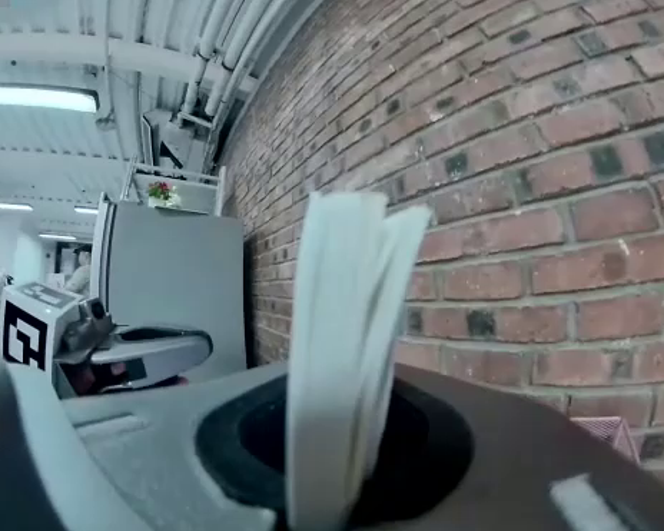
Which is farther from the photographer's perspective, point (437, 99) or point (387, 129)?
point (387, 129)

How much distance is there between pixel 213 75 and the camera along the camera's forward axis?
3.245 feet

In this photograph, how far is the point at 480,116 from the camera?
24.4 cm

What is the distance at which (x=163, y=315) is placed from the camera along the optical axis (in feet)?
2.117

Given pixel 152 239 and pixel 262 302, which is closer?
pixel 152 239

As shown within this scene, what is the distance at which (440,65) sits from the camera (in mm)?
278

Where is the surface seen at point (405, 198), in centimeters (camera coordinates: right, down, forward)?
(12.9, -11.7, 35.6)

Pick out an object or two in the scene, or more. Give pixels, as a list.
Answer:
- notebook [339, 355]

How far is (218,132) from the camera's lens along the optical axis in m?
1.537

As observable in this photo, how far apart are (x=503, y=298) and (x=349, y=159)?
41.4cm

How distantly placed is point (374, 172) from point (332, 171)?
14.5 cm

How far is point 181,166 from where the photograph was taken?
5.256 feet

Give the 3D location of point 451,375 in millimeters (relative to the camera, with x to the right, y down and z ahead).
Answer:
(181, 172, 291)

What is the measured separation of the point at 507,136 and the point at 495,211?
0.110 meters

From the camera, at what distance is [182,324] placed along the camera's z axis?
0.686m

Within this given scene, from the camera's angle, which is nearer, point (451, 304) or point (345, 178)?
point (451, 304)

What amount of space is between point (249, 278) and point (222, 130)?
5.575 ft

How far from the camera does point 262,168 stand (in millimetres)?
917
